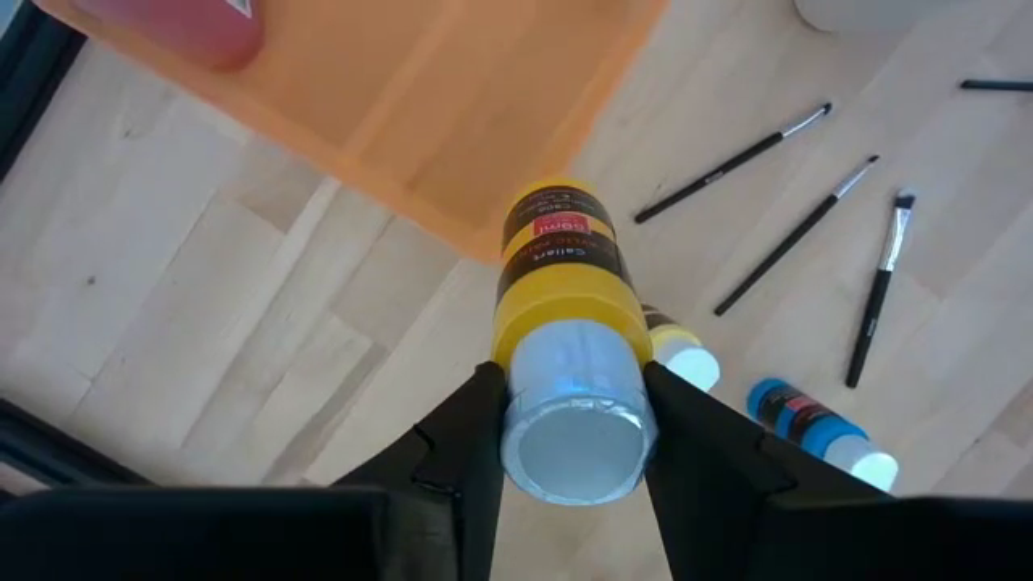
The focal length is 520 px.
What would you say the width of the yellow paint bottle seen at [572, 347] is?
0.032 metres
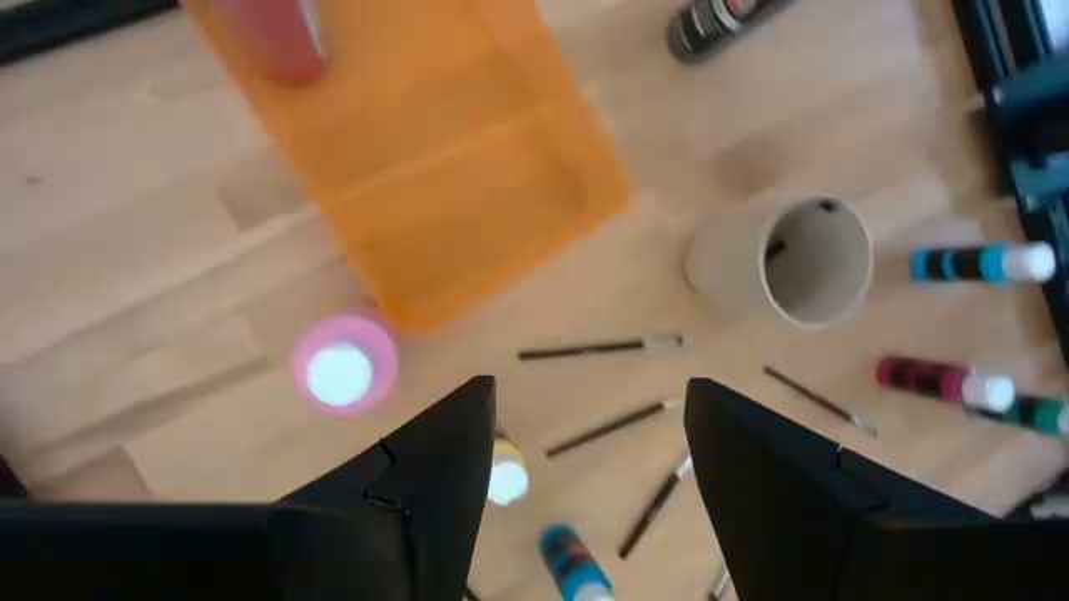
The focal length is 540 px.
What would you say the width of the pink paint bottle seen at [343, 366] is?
0.049 metres
